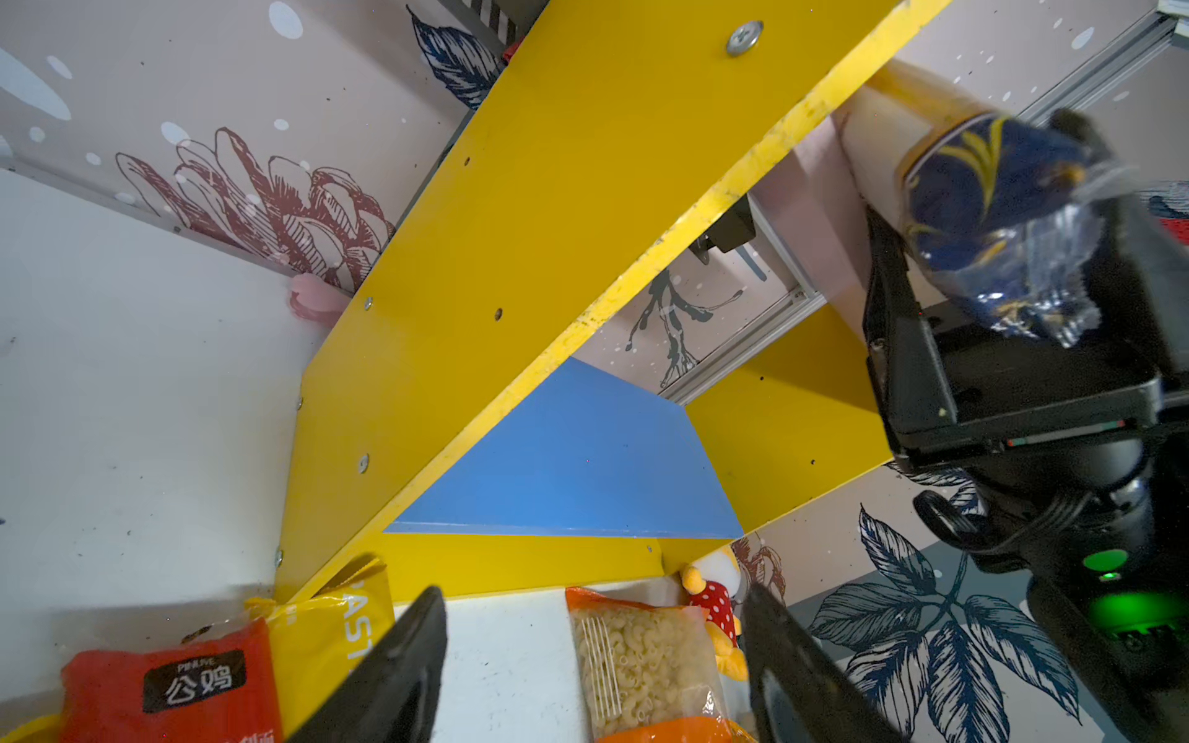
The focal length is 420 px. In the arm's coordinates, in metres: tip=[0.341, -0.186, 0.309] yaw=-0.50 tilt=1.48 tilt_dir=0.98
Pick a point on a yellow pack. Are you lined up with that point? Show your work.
Yellow pack: pixel (324, 633)
Going straight down, the gripper lands: below the picture
Gap right in the picture: about 0.011 m
Gap up in the picture: about 0.087 m
Picture right, in the arm's axes = (cos(yaw), sin(yaw)) = (cos(-0.50), sin(-0.50)) = (0.878, -0.479)
Picture up, in the arm's axes = (-sin(yaw), cos(yaw)) = (0.479, 0.878)
Move = gap right * picture right + gap up * picture up = 0.011 * (0.878, -0.479) + 0.087 * (0.479, 0.878) = (0.051, 0.071) m
New position = tip + move = (0.341, -0.186) + (0.051, 0.071) = (0.392, -0.115) m
Length of the move = sqrt(0.051^2 + 0.071^2) = 0.087 m
Lined up (within 0.02 m)? 0.087 >= 0.02, so no
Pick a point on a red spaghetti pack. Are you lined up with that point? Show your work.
Red spaghetti pack: pixel (195, 692)
Going straight down, the gripper lands: below the picture
Gap right in the picture: about -0.038 m
Gap up in the picture: about 0.040 m
Picture right, in the arm's axes = (cos(yaw), sin(yaw)) = (cos(-0.50), sin(-0.50)) = (0.878, -0.479)
Picture up, in the arm's axes = (-sin(yaw), cos(yaw)) = (0.479, 0.878)
Move = gap right * picture right + gap up * picture up = -0.038 * (0.878, -0.479) + 0.040 * (0.479, 0.878) = (-0.014, 0.053) m
New position = tip + move = (0.341, -0.186) + (-0.014, 0.053) = (0.327, -0.133) m
Length of the move = sqrt((-0.014)^2 + 0.053^2) = 0.055 m
Lined up (within 0.02 m)? 0.055 >= 0.02, so no
